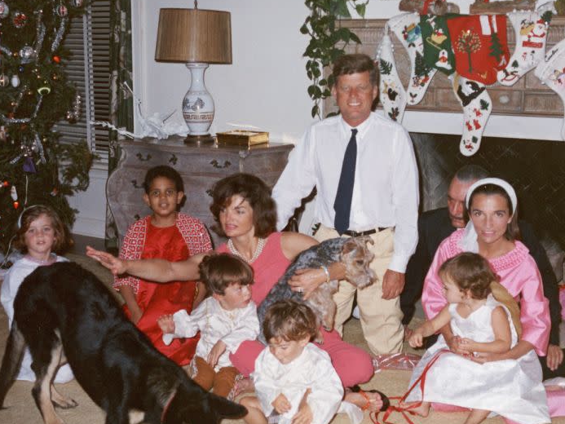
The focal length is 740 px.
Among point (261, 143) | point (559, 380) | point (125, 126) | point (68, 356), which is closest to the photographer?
point (68, 356)

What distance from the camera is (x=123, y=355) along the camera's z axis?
2634 mm

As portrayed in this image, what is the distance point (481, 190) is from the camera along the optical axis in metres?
3.31

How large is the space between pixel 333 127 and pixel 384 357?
4.07 ft

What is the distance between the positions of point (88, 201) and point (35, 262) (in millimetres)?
3228

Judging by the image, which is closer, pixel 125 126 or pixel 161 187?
pixel 161 187

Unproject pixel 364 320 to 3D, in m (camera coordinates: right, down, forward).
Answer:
(0.44, 0.58, 3.99)

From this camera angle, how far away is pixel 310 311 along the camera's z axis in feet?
9.66

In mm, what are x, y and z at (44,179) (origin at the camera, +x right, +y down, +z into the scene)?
(-1846, -250, 5754)

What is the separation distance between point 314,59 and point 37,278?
2659 mm

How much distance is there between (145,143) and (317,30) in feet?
4.55

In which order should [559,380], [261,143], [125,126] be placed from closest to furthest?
[559,380] < [261,143] < [125,126]

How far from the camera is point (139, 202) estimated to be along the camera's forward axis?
510 centimetres

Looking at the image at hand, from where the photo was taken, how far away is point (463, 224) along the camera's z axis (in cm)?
381

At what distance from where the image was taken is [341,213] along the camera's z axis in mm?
3781

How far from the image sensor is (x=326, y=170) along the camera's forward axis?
3.83 metres

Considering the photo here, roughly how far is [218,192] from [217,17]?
2.10 metres

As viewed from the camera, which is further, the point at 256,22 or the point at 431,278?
the point at 256,22

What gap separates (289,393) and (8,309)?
164 centimetres

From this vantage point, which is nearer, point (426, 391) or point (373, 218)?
point (426, 391)

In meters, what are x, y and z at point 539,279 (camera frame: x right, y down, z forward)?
(1.14, 0.30, 3.31)

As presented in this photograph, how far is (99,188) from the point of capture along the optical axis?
22.1 feet

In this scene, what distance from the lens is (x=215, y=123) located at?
5.75 m
